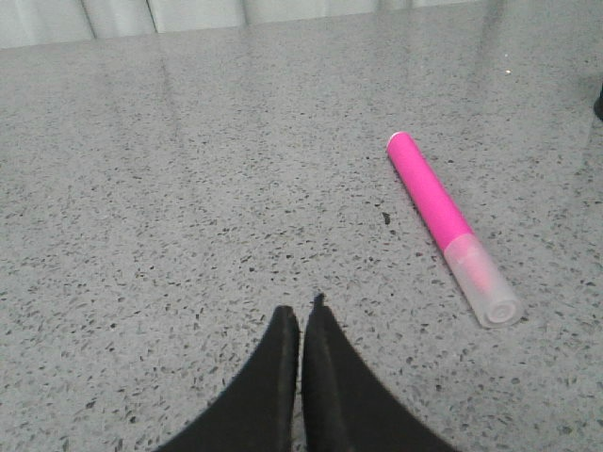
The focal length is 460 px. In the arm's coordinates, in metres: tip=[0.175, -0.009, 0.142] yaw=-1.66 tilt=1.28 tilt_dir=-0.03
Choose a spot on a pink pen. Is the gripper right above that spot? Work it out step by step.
Pink pen: at (452, 227)
Spot straight below the gripper: (319, 424)
Error right in the image ≈ 0.058 m
Error up in the image ≈ 0.077 m
Image right, in the arm's axes = (cos(yaw), sin(yaw)) = (cos(-1.66), sin(-1.66)) = (-0.089, -0.996)
Image up, in the arm's axes = (-sin(yaw), cos(yaw)) = (0.996, -0.089)
Move = error right * image right + error up * image up = 0.058 * (-0.089, -0.996) + 0.077 * (0.996, -0.089) = (0.072, -0.065) m
Target = tip + move = (0.175, -0.009) + (0.072, -0.065) = (0.247, -0.074) m
Length of the move = sqrt(0.072^2 + (-0.065)^2) = 0.097 m
Lined up (within 0.02 m)? 0.097 >= 0.02, so no
